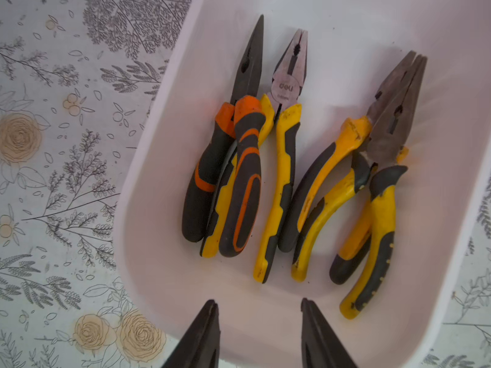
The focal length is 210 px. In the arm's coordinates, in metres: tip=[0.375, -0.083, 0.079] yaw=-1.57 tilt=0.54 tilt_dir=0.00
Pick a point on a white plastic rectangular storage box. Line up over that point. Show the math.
White plastic rectangular storage box: pixel (399, 29)
Where the gripper would land: (266, 273)
Gap right in the picture: about 0.106 m
Gap up in the picture: about 0.174 m
Picture right, in the arm's axes = (cos(yaw), sin(yaw)) = (cos(-1.57), sin(-1.57)) = (0.001, -1.000)
Picture up, in the arm's axes = (-sin(yaw), cos(yaw)) = (1.000, 0.001)
Move = gap right * picture right + gap up * picture up = 0.106 * (0.001, -1.000) + 0.174 * (1.000, 0.001) = (0.174, -0.106) m
Target = tip + move = (0.375, -0.083) + (0.174, -0.106) = (0.549, -0.189) m
Distance to move = sqrt(0.174^2 + (-0.106)^2) = 0.204 m
Lined up before moving (within 0.02 m)? 0.204 >= 0.02, so no
